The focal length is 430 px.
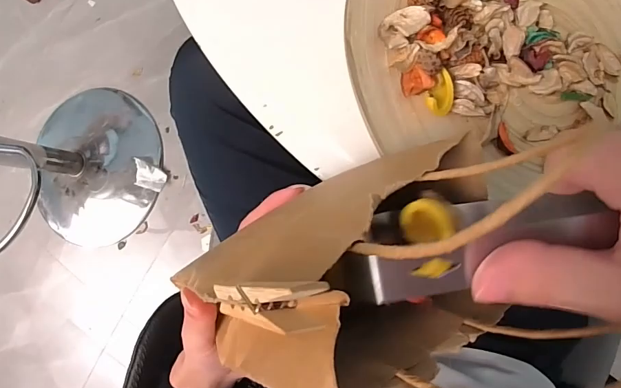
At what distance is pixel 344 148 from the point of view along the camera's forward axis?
0.943 ft

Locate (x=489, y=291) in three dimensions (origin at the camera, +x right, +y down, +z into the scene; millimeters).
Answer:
(58, 31, 124)

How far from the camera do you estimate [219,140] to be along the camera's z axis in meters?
0.35

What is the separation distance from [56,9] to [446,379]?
1191 millimetres

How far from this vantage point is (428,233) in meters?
0.16

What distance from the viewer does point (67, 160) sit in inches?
32.92

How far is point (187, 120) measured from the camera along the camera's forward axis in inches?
14.52

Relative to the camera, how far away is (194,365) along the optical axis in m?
0.27

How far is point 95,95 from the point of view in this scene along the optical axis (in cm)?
92.1

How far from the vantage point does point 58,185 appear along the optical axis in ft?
2.83

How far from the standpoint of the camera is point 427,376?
0.480 ft

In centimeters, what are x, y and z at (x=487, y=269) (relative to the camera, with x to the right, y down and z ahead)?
(5.7, 2.3, 12.5)

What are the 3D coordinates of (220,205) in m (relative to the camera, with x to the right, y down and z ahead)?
(-0.085, 0.011, 0.394)
